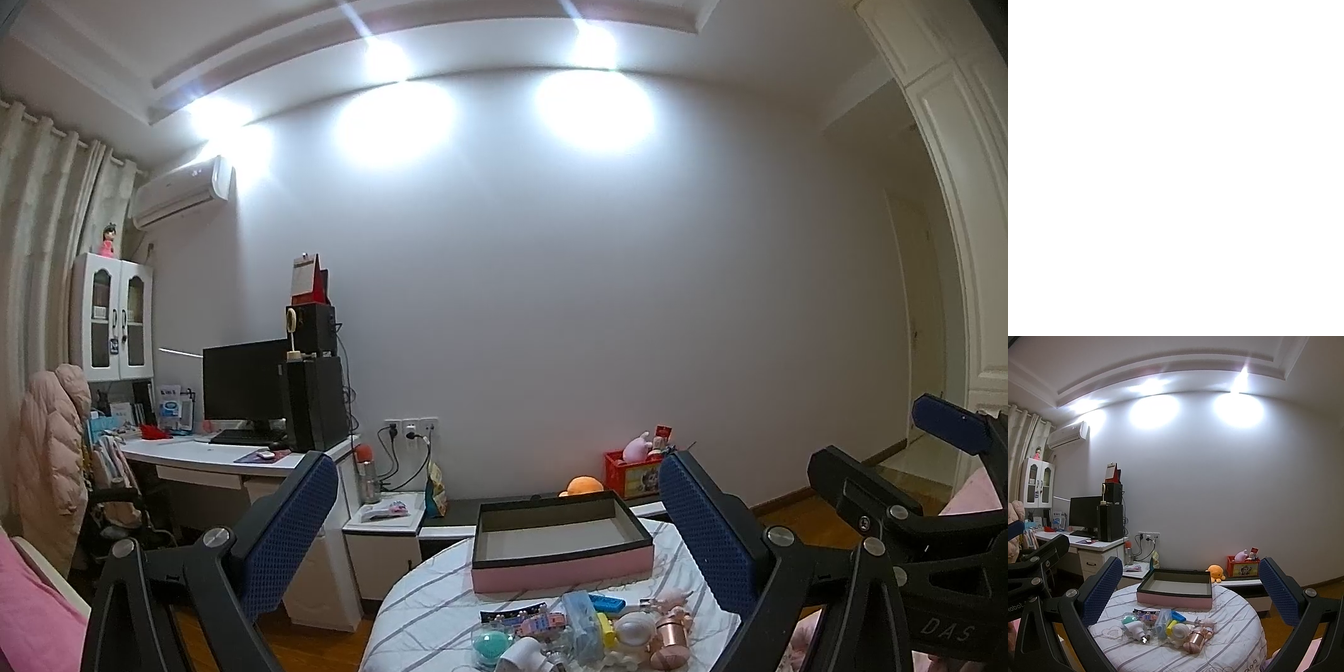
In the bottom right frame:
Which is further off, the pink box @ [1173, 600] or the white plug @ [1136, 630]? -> pink box
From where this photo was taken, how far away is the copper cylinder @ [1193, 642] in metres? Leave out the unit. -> 0.28
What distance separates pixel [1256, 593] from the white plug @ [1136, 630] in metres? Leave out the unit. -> 1.27
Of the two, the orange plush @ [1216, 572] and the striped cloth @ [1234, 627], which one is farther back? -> orange plush
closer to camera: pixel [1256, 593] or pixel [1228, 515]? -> pixel [1256, 593]
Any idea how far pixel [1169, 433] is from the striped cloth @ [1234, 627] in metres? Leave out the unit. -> 1.84
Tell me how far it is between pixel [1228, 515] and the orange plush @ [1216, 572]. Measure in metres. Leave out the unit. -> 0.60
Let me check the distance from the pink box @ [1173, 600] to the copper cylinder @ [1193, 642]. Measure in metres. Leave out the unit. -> 0.23
